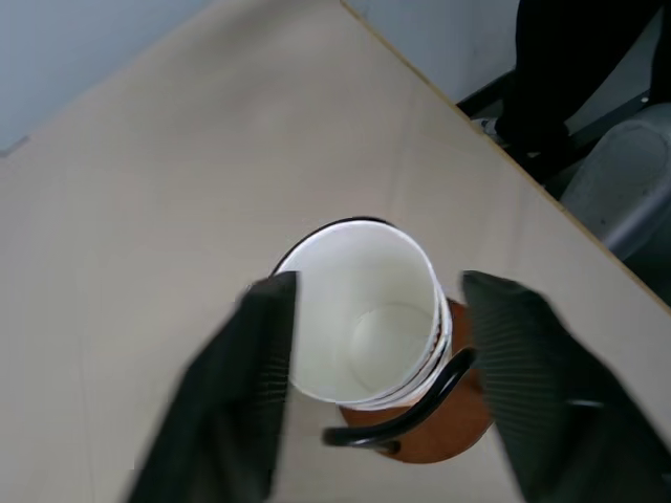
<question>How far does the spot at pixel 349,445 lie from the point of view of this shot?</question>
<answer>That's 152 millimetres.</answer>
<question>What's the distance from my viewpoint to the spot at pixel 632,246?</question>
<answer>It's 455 millimetres away.</answer>
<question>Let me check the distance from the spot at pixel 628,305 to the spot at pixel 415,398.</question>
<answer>Best guess: 152 millimetres.</answer>
